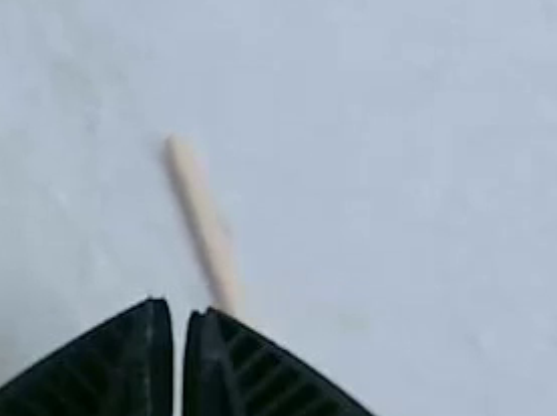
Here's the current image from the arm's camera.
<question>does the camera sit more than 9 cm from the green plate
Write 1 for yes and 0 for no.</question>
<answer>This photo doesn't show any green plate.</answer>
